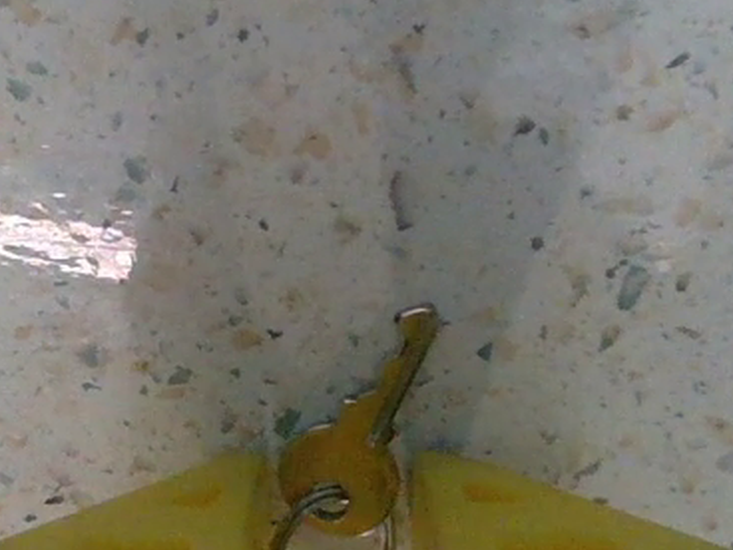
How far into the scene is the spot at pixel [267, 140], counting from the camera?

7.9 centimetres

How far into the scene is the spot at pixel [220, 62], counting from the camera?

7.5 centimetres

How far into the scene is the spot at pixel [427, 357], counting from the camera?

8.9 centimetres

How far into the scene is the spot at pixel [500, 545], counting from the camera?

7.4 centimetres

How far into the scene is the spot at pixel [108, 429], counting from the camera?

9.3 centimetres

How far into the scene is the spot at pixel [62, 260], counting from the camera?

8.4 centimetres

